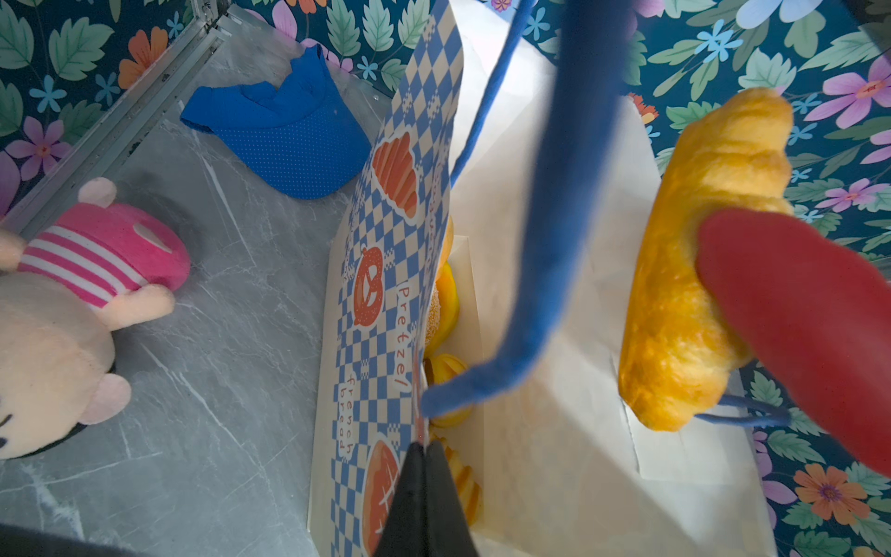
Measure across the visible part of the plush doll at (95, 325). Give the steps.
True size ≈ 17.5 cm
Edges: (95, 179), (95, 423)
Size in pixels = 423 − 179 = 244 px
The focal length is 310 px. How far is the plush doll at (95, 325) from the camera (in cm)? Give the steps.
Distance from the camera = focal length × true size / size in pixels = 310 × 17.5 / 244 = 22.2 cm
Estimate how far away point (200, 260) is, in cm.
31.7
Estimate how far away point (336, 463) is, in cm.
21.6
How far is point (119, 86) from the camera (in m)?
0.356
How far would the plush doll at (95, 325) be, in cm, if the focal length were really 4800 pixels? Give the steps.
Distance from the camera = focal length × true size / size in pixels = 4800 × 17.5 / 244 = 344.3 cm
